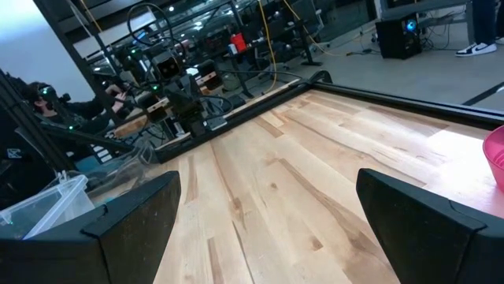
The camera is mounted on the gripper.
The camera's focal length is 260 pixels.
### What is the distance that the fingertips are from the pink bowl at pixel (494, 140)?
Something like 31.2 centimeters.

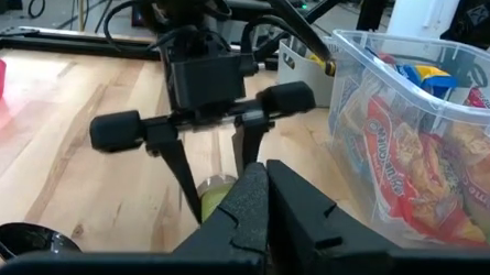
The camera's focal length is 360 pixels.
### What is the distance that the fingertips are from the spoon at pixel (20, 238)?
Something like 21.8 centimeters.

